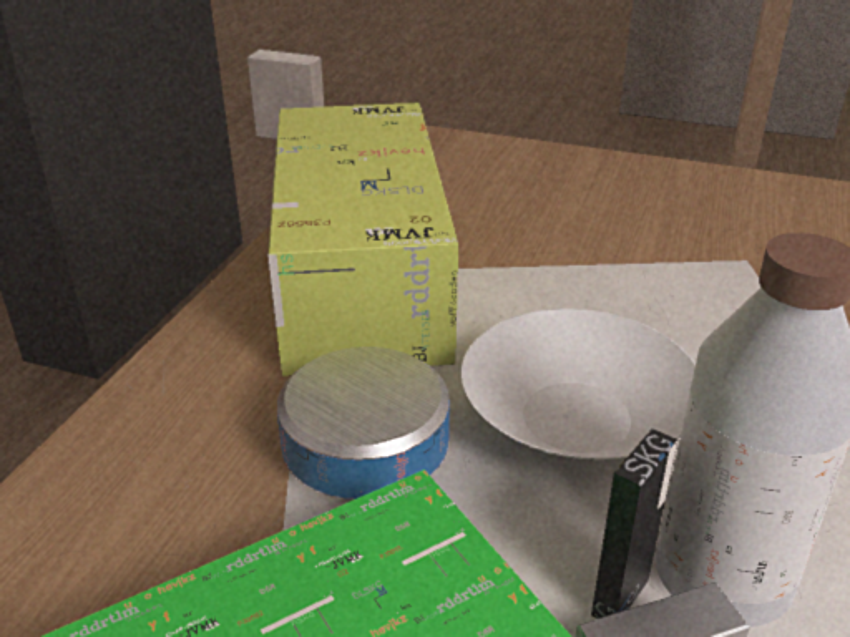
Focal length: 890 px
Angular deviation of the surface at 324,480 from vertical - 0 degrees
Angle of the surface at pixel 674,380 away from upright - 49 degrees
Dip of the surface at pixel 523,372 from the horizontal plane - 37 degrees
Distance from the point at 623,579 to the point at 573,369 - 0.166 m
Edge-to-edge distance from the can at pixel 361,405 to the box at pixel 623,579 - 0.100 m
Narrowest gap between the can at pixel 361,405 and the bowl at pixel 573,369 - 0.008 m
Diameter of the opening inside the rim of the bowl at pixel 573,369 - 0.121 m
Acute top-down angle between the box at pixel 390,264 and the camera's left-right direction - 84 degrees
